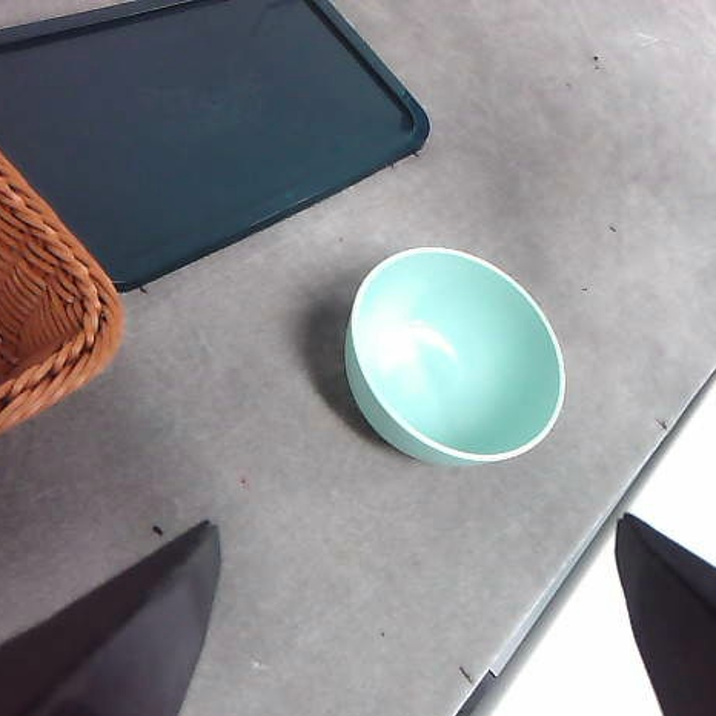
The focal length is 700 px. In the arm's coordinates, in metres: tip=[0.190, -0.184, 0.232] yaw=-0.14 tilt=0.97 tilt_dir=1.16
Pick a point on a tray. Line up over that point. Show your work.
Tray: at (174, 126)
Going straight down, the gripper lands at: (239, 698)
Gap right in the picture ≈ -0.080 m
Gap up in the picture ≈ 0.293 m
Picture right, in the arm's axes = (cos(yaw), sin(yaw)) = (cos(-0.14), sin(-0.14)) = (0.990, -0.140)
Picture up, in the arm's axes = (-sin(yaw), cos(yaw)) = (0.140, 0.990)
Move = gap right × picture right + gap up × picture up = -0.080 × (0.990, -0.140) + 0.293 × (0.140, 0.990) = (-0.038, 0.301) m
Target = tip + move = (0.190, -0.184) + (-0.038, 0.301) = (0.152, 0.117) m
Length of the move = √((-0.038)² + 0.301²) = 0.303 m
Lined up before moving (within 0.02 m)? 0.303 ≥ 0.02, so no
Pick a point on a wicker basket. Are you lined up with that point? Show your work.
Wicker basket: at (37, 308)
Going straight down, the gripper lands at: (239, 698)
Gap right in the picture ≈ -0.108 m
Gap up in the picture ≈ 0.136 m
Picture right, in the arm's axes = (cos(yaw), sin(yaw)) = (cos(-0.14), sin(-0.14)) = (0.990, -0.140)
Picture up, in the arm's axes = (-sin(yaw), cos(yaw)) = (0.140, 0.990)
Move = gap right × picture right + gap up × picture up = -0.108 × (0.990, -0.140) + 0.136 × (0.140, 0.990) = (-0.088, 0.150) m
Target = tip + move = (0.190, -0.184) + (-0.088, 0.150) = (0.102, -0.034) m
Length of the move = √((-0.088)² + 0.150²) = 0.174 m
Lined up (within 0.02 m)? 0.174 ≥ 0.02, so no
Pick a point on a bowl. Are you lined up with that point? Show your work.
Bowl: at (450, 352)
Going straight down, the gripper lands at: (239, 698)
Gap right in the picture ≈ 0.097 m
Gap up in the picture ≈ 0.189 m
Picture right, in the arm's axes = (cos(yaw), sin(yaw)) = (cos(-0.14), sin(-0.14)) = (0.990, -0.140)
Picture up, in the arm's axes = (-sin(yaw), cos(yaw)) = (0.140, 0.990)
Move = gap right × picture right + gap up × picture up = 0.097 × (0.990, -0.140) + 0.189 × (0.140, 0.990) = (0.122, 0.174) m
Target = tip + move = (0.190, -0.184) + (0.122, 0.174) = (0.312, -0.010) m
Length of the move = √(0.122² + 0.174²) = 0.213 m
Lined up (within 0.02 m)? 0.213 ≥ 0.02, so no
